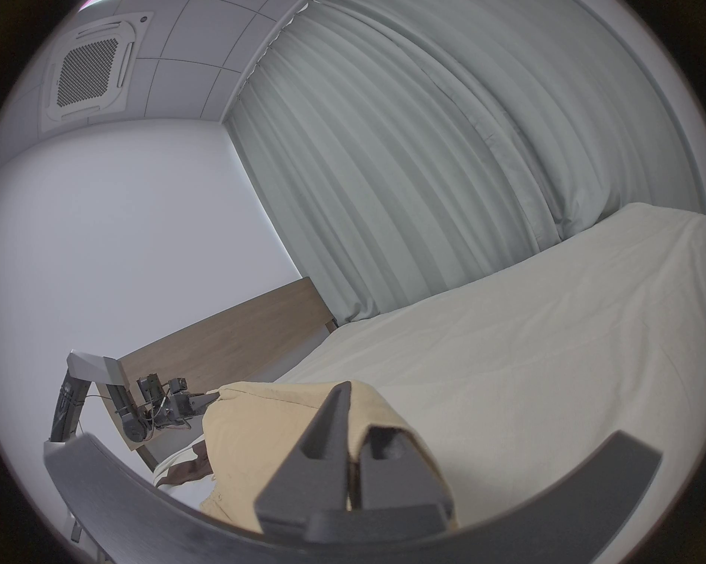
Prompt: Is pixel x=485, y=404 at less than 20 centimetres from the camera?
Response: No

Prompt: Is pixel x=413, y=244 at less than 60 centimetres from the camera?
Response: No

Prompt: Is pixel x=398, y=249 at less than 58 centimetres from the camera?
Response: No

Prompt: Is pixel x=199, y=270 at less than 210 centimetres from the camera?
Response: Yes

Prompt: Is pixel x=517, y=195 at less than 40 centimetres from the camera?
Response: No

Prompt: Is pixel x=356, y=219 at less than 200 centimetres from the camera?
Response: Yes

